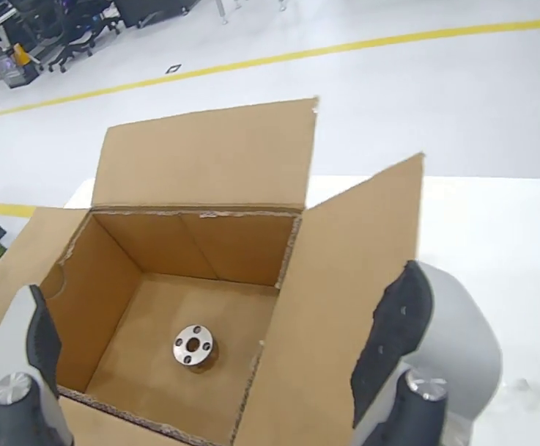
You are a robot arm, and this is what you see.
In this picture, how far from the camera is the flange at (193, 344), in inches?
17.5 in

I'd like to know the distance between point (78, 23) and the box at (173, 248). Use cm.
460.0 cm

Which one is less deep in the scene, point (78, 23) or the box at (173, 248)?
the box at (173, 248)

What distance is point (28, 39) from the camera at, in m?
3.654 m

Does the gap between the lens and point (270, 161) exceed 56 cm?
no

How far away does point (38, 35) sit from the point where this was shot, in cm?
360.4 cm

